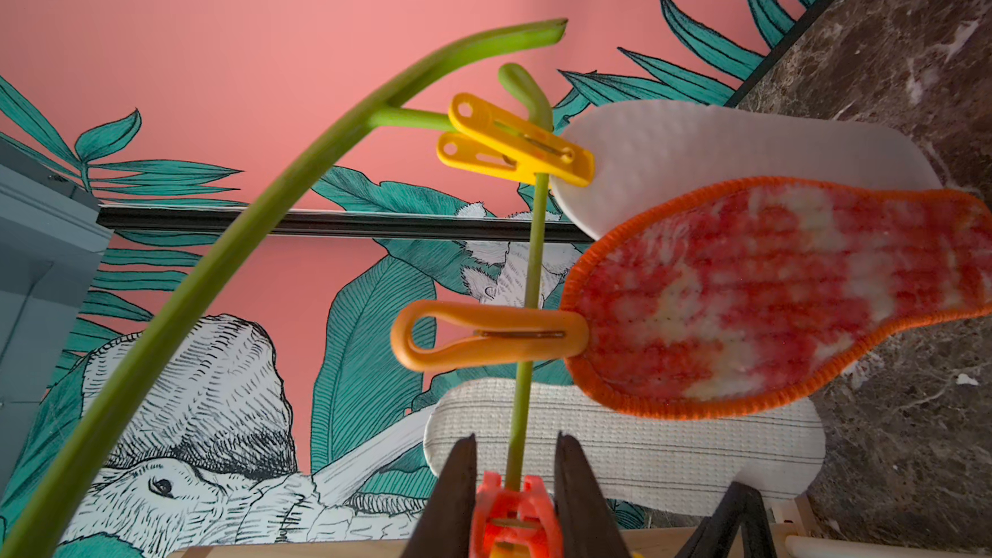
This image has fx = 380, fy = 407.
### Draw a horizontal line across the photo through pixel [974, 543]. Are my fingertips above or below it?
above

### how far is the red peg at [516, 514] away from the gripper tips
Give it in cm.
1.2 cm

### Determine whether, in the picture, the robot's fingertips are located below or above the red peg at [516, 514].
above

